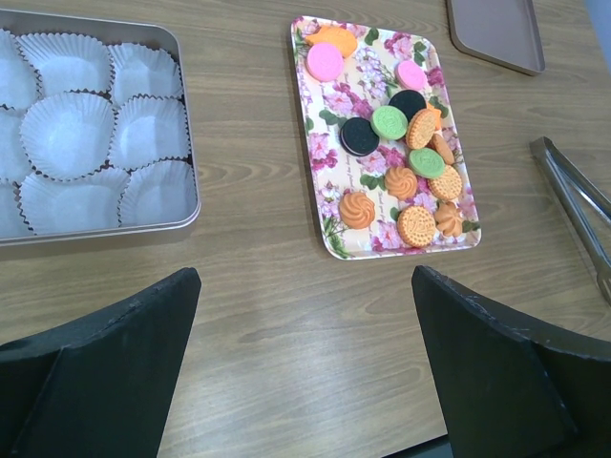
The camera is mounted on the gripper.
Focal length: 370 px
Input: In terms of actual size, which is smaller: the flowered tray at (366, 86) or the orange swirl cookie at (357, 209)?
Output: The orange swirl cookie.
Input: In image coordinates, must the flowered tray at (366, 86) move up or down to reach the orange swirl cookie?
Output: Down.
